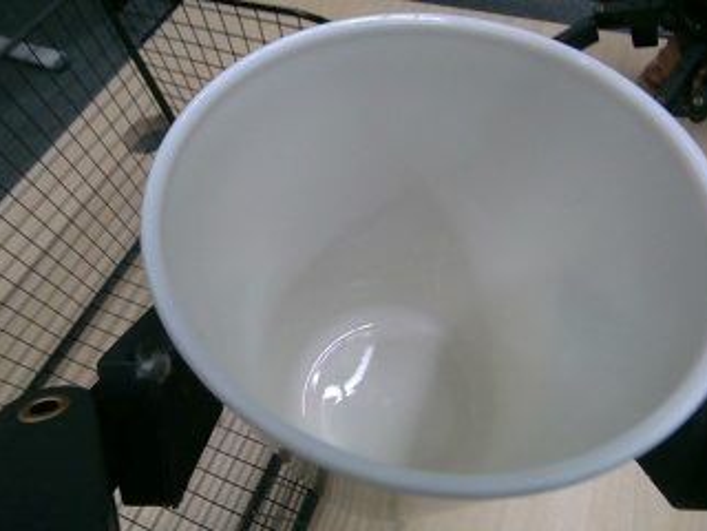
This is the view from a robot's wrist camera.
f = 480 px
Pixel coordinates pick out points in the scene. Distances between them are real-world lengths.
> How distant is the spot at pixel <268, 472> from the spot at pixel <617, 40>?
48.0 cm
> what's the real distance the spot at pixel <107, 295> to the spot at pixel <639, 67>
48.9 cm
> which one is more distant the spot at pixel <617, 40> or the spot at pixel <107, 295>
the spot at pixel <617, 40>
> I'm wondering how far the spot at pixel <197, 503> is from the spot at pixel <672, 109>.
39.6 cm
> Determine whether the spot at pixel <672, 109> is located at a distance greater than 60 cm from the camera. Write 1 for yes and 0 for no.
0
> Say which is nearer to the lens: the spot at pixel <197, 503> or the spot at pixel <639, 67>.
the spot at pixel <197, 503>
